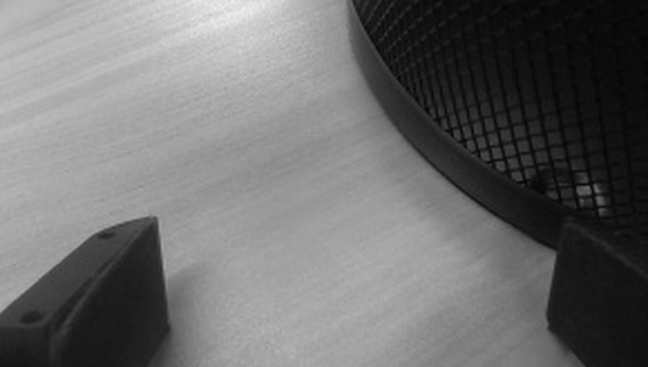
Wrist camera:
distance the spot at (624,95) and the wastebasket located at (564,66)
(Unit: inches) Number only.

0.4

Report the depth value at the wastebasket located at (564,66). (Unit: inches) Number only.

3.1

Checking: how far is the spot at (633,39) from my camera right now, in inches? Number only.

3.0

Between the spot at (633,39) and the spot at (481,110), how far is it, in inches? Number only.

1.0

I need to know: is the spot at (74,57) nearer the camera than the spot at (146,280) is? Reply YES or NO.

NO

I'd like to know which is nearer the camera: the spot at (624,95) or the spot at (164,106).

spot at (624,95)

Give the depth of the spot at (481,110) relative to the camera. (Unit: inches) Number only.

3.6

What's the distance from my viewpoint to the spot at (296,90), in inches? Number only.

5.6

